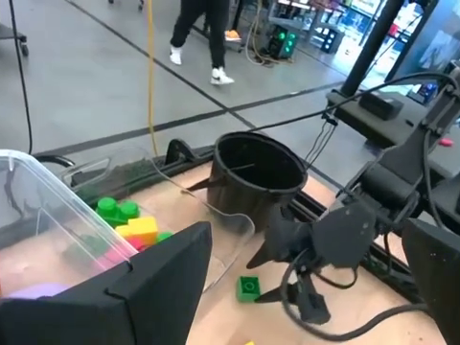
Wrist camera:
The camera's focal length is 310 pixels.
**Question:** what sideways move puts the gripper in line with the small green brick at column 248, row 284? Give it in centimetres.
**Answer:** left 5.6cm

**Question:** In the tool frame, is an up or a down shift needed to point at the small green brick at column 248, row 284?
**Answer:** down

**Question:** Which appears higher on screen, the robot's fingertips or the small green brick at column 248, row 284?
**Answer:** the robot's fingertips

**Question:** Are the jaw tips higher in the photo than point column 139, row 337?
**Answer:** yes

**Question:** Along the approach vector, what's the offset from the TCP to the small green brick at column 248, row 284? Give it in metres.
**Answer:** about 0.298m

